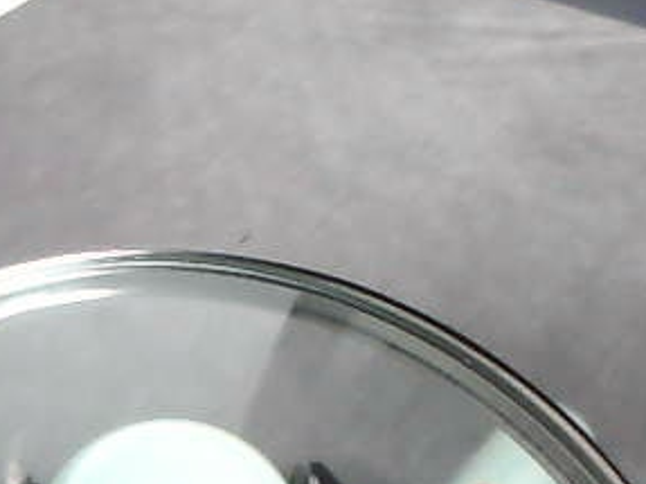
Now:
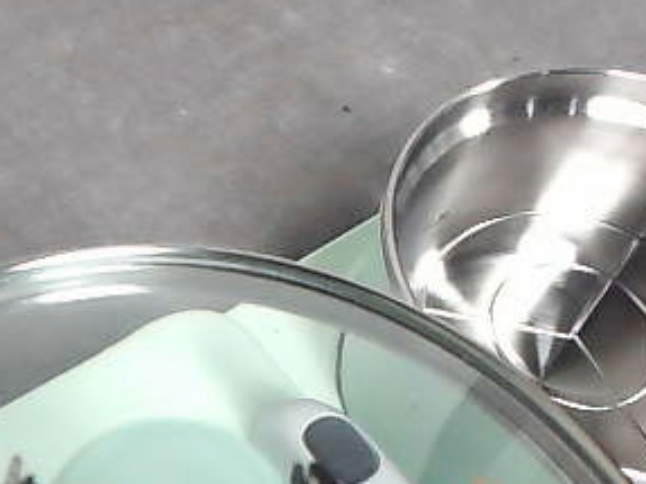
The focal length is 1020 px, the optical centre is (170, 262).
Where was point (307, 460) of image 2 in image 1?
moved
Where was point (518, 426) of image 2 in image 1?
moved
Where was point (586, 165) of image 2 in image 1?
out of view
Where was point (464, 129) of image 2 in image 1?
out of view
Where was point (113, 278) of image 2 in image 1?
moved
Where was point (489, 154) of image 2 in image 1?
out of view
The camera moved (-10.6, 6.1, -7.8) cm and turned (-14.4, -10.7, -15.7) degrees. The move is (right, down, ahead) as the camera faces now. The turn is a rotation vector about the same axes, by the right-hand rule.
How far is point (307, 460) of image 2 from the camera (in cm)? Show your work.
In image 1: it moved, so can't triangulate
Depth ≈ 17.1 cm
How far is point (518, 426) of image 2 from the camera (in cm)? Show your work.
In image 1: it moved, so can't triangulate
Depth ≈ 17.1 cm
